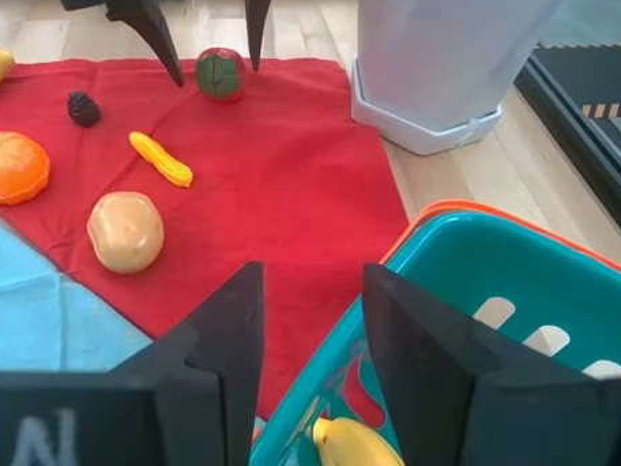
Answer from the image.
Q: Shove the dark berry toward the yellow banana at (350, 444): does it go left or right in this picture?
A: right
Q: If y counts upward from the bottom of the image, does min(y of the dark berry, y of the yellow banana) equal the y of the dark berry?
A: no
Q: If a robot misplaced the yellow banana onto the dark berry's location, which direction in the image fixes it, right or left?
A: right
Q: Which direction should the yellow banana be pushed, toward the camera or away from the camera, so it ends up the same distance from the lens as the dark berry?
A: away from the camera
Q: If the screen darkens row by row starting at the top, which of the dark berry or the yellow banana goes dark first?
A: the dark berry
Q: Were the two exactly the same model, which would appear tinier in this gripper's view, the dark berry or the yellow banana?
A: the dark berry
